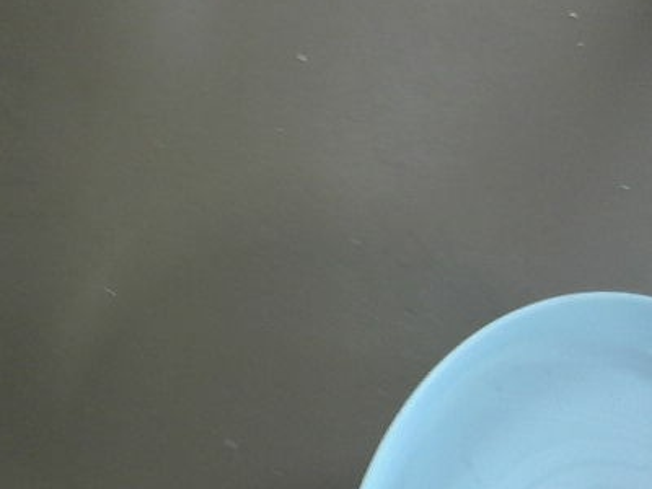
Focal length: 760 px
**Question:** If I'm looking through this camera, how far away is pixel (290,313)? Give it in centimetres. Answer in JSON.
**Answer:** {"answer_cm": 26.4}

**Question:** If I'm looking through this camera, how far away is pixel (362,253)? Give it in centimetres. Answer in JSON.
**Answer:** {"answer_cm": 28.3}

**Question:** If I'm looking through this camera, how far away is pixel (90,8)? Give it in centimetres. Answer in JSON.
**Answer:** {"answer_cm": 28.5}

**Question:** If I'm looking through this camera, how far away is pixel (243,173)? Give it in centimetres. Answer in JSON.
**Answer:** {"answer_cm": 27.9}

**Question:** If I'm looking through this camera, how far away is pixel (359,367)? Give it in centimetres. Answer in JSON.
**Answer:** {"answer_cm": 26.5}

